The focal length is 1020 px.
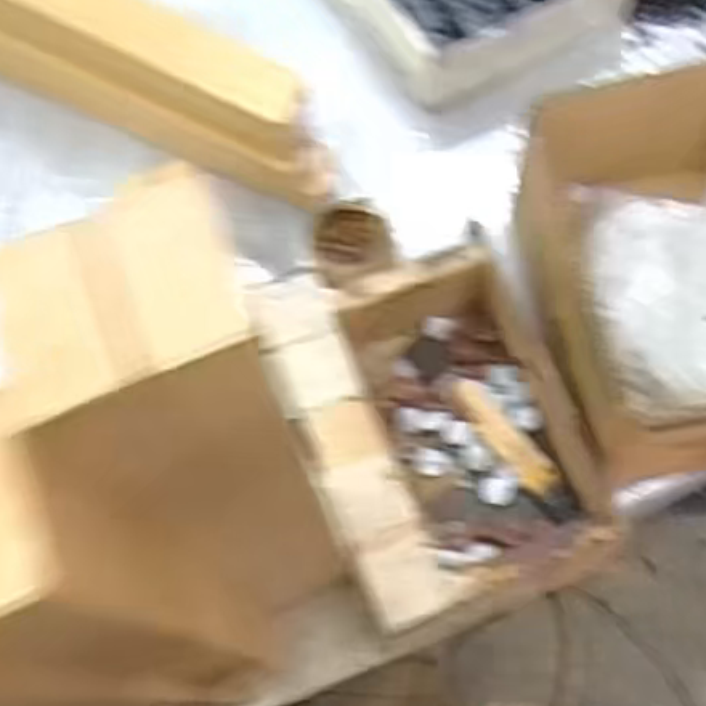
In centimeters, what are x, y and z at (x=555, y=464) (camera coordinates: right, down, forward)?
(13.5, 7.4, 66.8)

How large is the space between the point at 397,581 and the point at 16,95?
1.749 feet

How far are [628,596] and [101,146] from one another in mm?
1007

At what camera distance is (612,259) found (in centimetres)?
69.1

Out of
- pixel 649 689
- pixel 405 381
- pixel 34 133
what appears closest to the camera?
pixel 405 381

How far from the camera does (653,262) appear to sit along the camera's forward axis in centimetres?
66.1

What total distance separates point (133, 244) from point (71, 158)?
0.64 metres

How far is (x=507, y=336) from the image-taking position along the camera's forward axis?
2.307ft

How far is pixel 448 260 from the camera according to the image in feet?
2.24

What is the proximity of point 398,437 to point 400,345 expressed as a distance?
0.07 metres

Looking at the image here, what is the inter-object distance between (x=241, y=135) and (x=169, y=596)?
498 millimetres

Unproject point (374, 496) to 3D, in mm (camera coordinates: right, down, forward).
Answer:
(14, 85, 606)

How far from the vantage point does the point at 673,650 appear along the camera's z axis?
4.653 ft

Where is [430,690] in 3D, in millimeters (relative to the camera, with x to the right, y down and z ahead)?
(106, 451, 1363)

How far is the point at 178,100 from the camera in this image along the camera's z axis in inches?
30.03

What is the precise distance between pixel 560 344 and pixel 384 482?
0.482 ft

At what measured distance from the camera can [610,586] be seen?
4.791ft

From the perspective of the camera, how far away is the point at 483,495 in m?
0.67

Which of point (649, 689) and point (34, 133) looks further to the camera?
point (649, 689)

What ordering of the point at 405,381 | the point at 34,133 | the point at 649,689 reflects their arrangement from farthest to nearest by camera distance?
1. the point at 649,689
2. the point at 34,133
3. the point at 405,381

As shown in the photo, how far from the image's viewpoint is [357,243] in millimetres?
700
